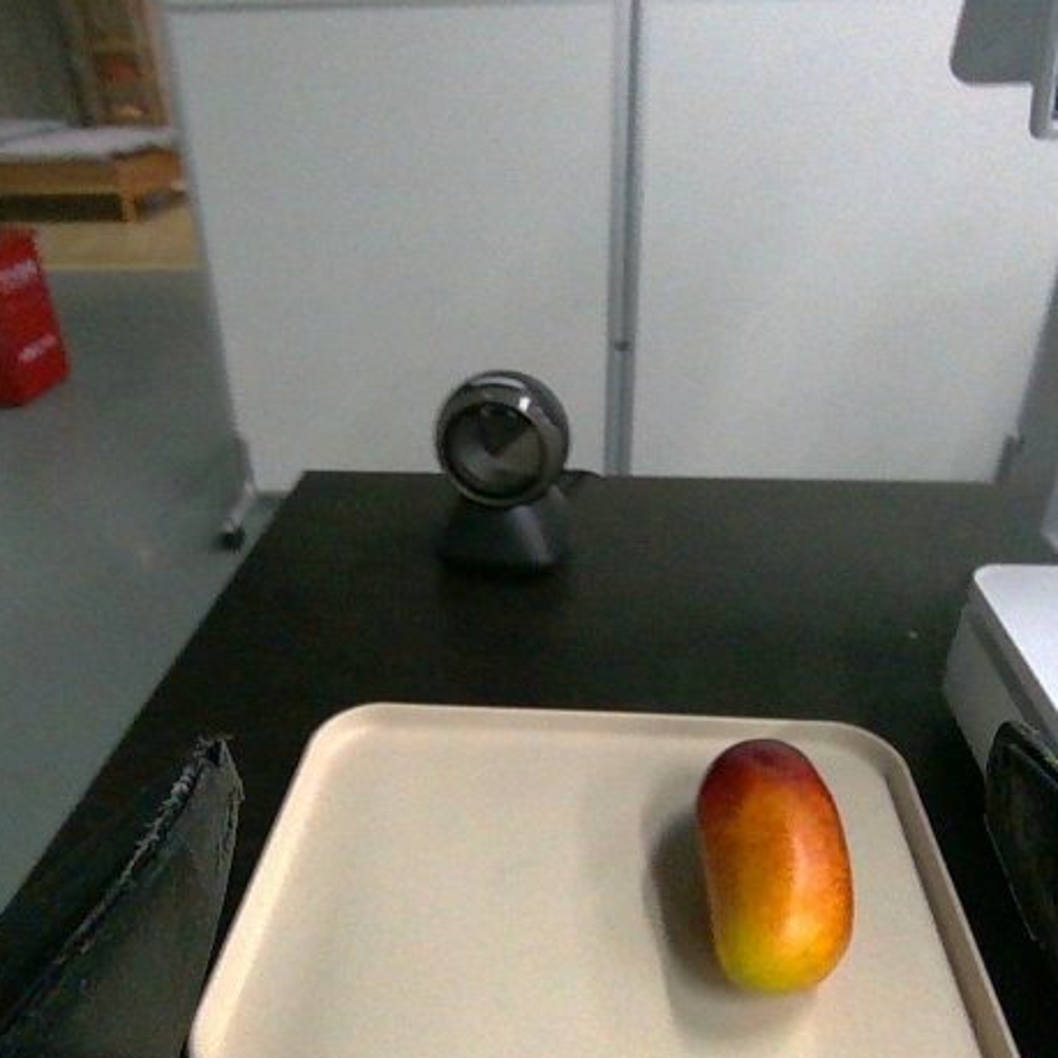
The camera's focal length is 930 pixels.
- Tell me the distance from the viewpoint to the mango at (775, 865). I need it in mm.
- Approximately 353 millimetres.
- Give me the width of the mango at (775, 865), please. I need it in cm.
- Approximately 5.8 centimetres.
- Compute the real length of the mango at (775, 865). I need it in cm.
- Approximately 10.4 centimetres.
